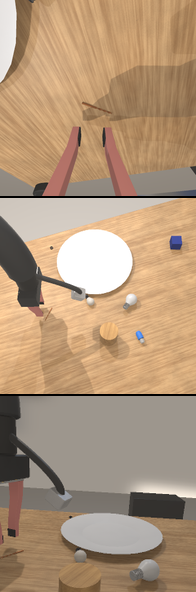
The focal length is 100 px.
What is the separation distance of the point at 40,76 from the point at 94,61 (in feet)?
0.23

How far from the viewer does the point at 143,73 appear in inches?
5.05

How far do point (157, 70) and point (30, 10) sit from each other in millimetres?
147

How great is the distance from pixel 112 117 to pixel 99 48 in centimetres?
10.4

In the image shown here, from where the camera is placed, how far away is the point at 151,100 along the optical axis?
15.1 cm

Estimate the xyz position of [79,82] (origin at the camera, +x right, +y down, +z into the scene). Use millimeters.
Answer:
(-24, -20, 130)

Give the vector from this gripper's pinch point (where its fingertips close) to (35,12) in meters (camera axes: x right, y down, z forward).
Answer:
(-0.049, -0.127, -0.054)

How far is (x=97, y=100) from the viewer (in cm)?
14.7

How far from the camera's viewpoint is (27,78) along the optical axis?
12.2 centimetres

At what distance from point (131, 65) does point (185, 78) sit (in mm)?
73

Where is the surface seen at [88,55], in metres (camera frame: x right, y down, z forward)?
(-0.011, -0.048, 0.113)

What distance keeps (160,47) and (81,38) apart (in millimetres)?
85

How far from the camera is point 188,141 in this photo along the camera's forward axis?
0.684ft

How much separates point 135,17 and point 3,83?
170 mm

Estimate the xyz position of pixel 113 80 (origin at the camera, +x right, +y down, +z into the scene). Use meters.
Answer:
(0.019, -0.023, 0.131)

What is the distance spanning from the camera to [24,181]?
29.3 centimetres

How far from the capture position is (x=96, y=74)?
12.5cm

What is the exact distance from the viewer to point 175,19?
0.10 m

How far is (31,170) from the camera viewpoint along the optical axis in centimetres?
25.6
